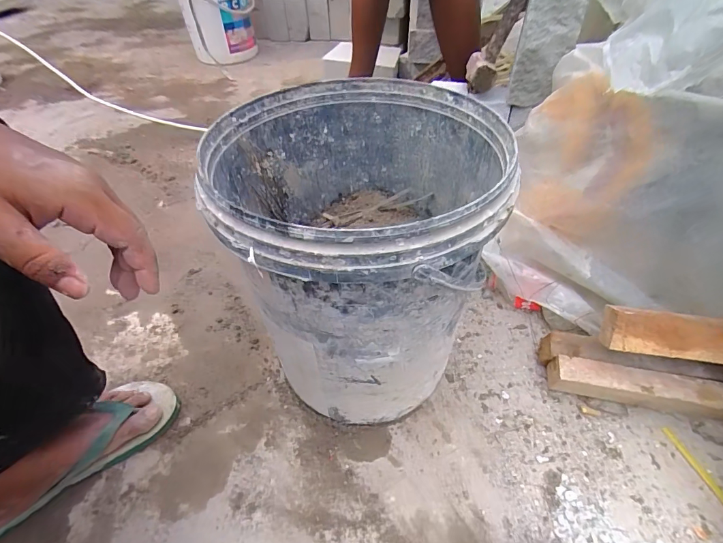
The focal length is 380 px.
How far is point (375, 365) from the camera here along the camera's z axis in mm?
419

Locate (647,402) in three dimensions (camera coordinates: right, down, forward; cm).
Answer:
(39.7, 18.1, 53.0)

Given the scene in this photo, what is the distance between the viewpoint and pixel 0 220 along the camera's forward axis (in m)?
0.220

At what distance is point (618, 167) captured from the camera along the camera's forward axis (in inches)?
20.66

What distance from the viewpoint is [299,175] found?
543mm

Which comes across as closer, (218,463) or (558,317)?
(218,463)

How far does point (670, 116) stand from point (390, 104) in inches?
13.40

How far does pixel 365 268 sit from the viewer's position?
287 millimetres

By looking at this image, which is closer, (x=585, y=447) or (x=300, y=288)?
(x=300, y=288)

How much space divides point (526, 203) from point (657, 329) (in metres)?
0.259

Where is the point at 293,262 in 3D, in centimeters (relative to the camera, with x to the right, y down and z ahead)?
(-5.2, -0.7, 29.2)

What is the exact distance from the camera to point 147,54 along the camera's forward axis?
1.786m

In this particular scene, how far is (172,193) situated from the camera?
3.294 feet

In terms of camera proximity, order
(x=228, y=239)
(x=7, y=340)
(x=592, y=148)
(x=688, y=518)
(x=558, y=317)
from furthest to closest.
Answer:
(x=558, y=317)
(x=592, y=148)
(x=688, y=518)
(x=7, y=340)
(x=228, y=239)

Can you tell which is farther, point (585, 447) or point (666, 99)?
point (585, 447)

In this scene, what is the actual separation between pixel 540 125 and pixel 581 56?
0.354 ft

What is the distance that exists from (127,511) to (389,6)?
1.394 metres

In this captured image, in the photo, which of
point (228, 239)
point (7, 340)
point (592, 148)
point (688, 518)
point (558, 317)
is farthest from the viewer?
point (558, 317)

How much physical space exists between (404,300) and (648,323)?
13.61 inches

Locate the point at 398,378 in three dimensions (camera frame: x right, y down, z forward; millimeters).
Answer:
(45, 128, 455)

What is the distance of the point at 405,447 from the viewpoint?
20.91 inches

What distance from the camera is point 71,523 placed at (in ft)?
1.586

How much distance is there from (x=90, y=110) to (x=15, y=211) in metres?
1.416
